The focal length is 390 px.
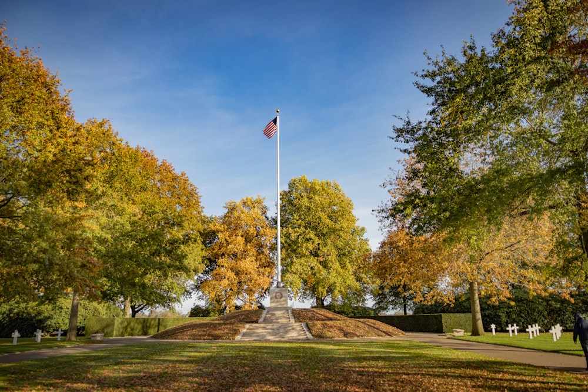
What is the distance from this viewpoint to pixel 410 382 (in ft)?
30.8

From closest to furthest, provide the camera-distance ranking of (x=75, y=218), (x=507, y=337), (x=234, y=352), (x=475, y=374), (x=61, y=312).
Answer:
(x=475, y=374), (x=75, y=218), (x=234, y=352), (x=507, y=337), (x=61, y=312)

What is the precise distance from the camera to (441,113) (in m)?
14.8

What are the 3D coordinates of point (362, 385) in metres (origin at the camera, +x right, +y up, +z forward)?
(1.59, -4.40, 9.05)

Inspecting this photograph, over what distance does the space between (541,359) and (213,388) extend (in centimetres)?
1109

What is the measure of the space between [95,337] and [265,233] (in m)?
18.4

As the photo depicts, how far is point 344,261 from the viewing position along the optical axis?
126 feet

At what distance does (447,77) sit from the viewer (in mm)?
14453

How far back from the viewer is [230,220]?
128ft

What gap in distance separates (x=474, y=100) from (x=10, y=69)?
18.8 metres

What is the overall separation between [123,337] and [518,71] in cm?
2896

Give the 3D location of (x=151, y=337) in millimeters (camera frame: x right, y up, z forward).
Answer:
(-9893, -9791, 27078)

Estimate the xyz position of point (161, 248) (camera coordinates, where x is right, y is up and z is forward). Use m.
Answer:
(-8.91, -3.53, 26.34)

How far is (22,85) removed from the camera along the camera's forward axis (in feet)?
56.5

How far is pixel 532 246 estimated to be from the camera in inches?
855

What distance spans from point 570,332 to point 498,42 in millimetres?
21975

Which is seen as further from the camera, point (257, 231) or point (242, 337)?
point (257, 231)

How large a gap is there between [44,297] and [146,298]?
10363 mm

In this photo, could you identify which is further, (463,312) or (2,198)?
(463,312)

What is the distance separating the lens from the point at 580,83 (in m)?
11.1

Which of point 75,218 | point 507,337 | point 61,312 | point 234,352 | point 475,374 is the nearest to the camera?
point 475,374

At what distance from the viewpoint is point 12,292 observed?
12.0 m

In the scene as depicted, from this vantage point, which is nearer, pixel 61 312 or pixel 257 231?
pixel 61 312
